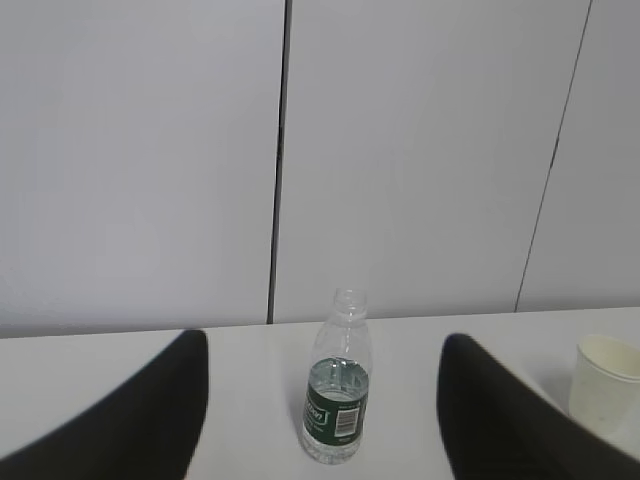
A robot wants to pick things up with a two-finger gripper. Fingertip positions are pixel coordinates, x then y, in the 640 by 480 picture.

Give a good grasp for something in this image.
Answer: [[314, 326], [377, 335]]

